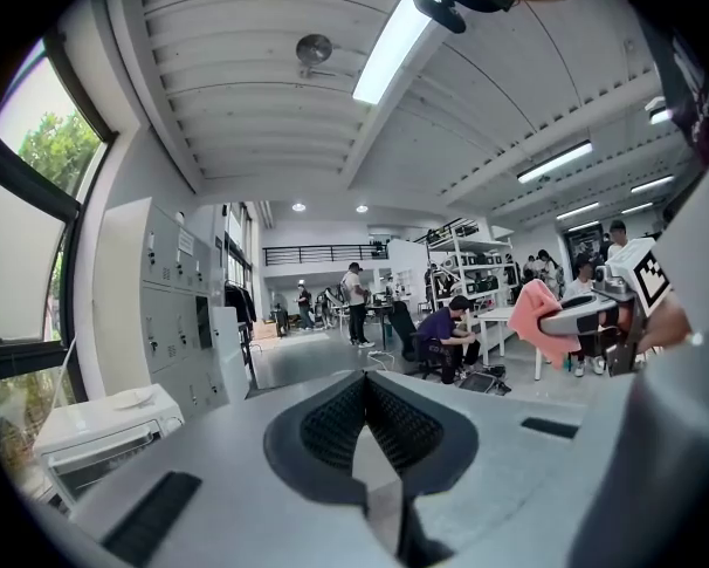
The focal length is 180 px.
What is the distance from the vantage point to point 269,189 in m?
1.906

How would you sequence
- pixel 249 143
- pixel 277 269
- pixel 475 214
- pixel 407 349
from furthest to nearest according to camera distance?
pixel 277 269, pixel 475 214, pixel 407 349, pixel 249 143

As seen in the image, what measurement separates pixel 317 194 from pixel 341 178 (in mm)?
384

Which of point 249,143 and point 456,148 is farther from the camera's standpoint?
point 456,148

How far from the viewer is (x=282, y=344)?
3892 mm

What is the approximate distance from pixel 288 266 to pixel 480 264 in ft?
16.087

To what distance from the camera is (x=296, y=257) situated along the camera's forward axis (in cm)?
538.2

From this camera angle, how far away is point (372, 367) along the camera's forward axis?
218.8 cm

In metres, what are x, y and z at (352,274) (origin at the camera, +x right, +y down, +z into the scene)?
(-0.033, -0.176, 3.277)

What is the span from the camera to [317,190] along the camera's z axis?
2077mm

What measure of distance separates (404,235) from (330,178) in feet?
14.155

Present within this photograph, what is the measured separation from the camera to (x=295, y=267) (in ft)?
17.366

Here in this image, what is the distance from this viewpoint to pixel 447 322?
72.69 inches

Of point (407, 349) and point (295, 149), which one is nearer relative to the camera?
point (295, 149)

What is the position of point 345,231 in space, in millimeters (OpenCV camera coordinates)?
(-301, -1792, 5862)

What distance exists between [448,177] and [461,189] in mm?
329

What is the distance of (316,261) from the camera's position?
5.482m
